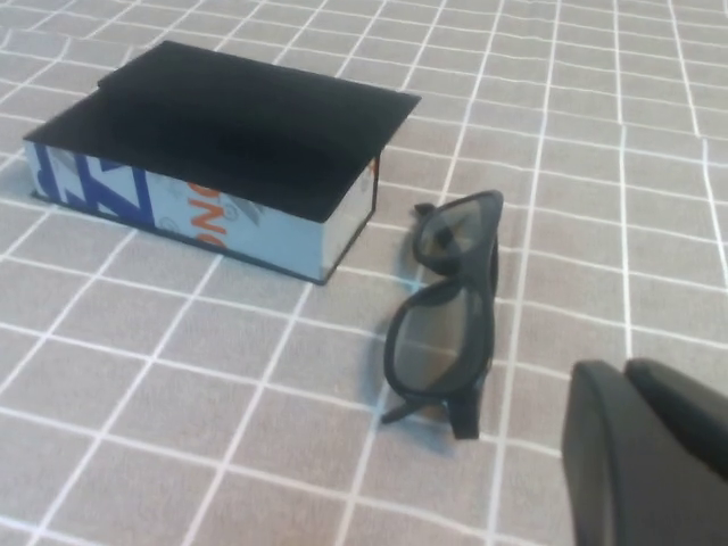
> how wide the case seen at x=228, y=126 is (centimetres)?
17 cm, roughly.
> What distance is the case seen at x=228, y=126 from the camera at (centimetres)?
Its depth is about 36 cm.
